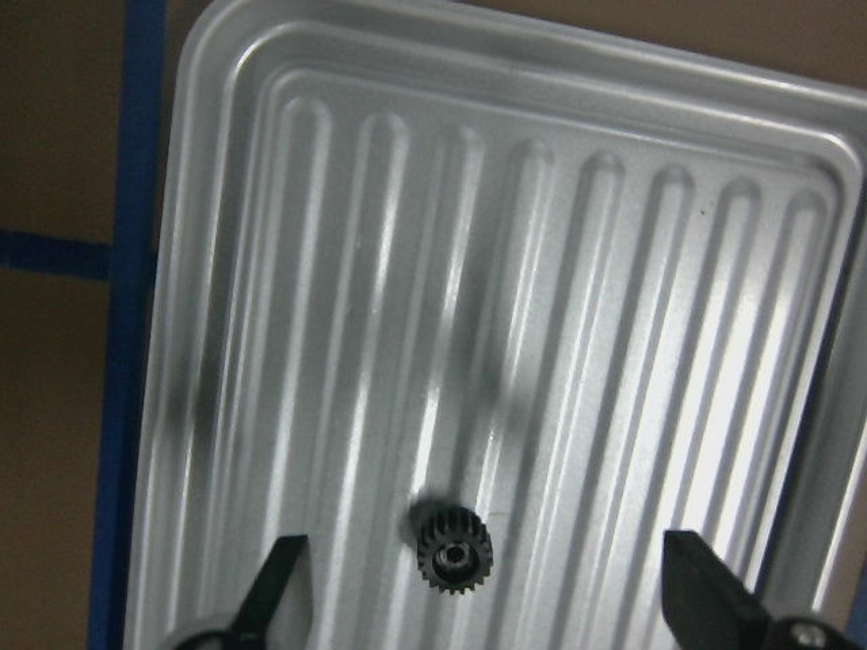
Q: What is the remaining forward travel for the fingers to reach the gear? Use cm. Return JSON.
A: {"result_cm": 1.8}
Q: Give the horizontal offset in the image from the fingertips to the gear. Use cm. Return JSON. Use signs: + is right.
A: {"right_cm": -0.7}
